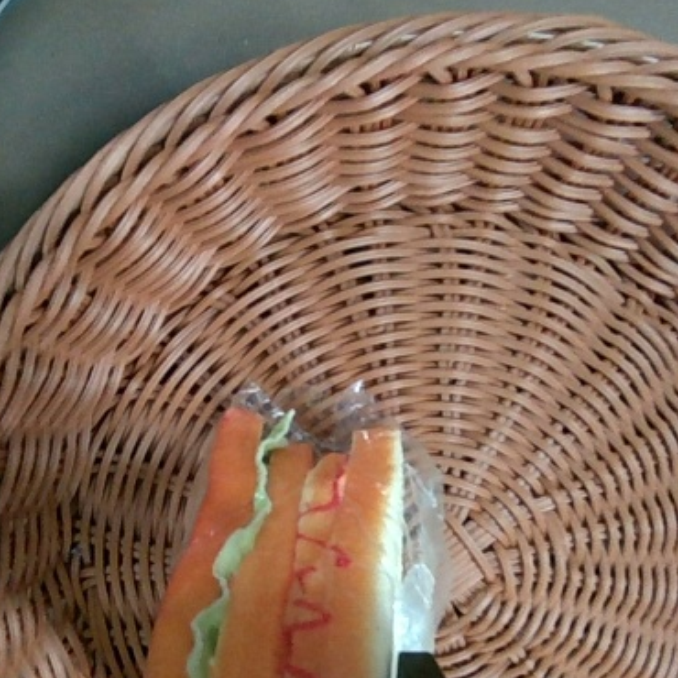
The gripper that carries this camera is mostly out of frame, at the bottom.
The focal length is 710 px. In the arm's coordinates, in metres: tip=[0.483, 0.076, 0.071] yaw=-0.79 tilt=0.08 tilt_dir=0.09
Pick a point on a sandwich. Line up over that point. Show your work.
Sandwich: at (284, 649)
Where the gripper would land: (192, 667)
Offset right in the picture ~ 0.018 m
Offset up in the picture ~ 0.016 m
Picture right, in the arm's axes = (cos(yaw), sin(yaw)) = (cos(-0.79), sin(-0.79)) = (0.704, -0.710)
Picture up, in the arm's axes = (-sin(yaw), cos(yaw)) = (0.710, 0.704)
Move = offset right * picture right + offset up * picture up = 0.018 * (0.704, -0.710) + 0.016 * (0.710, 0.704) = (0.024, -0.002) m
Target = tip + move = (0.483, 0.076) + (0.024, -0.002) = (0.507, 0.074) m
Length of the move = sqrt(0.024**2 + (-0.002)**2) = 0.024 m
Lined up before the move (within 0.02 m)? 0.024 >= 0.02, so no
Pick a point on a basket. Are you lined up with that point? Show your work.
Basket: at (605, 301)
Where the gripper would land: (192, 667)
Offset right in the picture ~ 0.127 m
Offset up in the picture ~ 0.087 m
Picture right, in the arm's axes = (cos(yaw), sin(yaw)) = (cos(-0.79), sin(-0.79)) = (0.704, -0.710)
Picture up, in the arm's axes = (-sin(yaw), cos(yaw)) = (0.710, 0.704)
Move = offset right * picture right + offset up * picture up = 0.127 * (0.704, -0.710) + 0.087 * (0.710, 0.704) = (0.151, -0.029) m
Target = tip + move = (0.483, 0.076) + (0.151, -0.029) = (0.634, 0.047) m
Length of the move = sqrt(0.151**2 + (-0.029)**2) = 0.154 m
Lined up (within 0.02 m)? 0.154 >= 0.02, so no
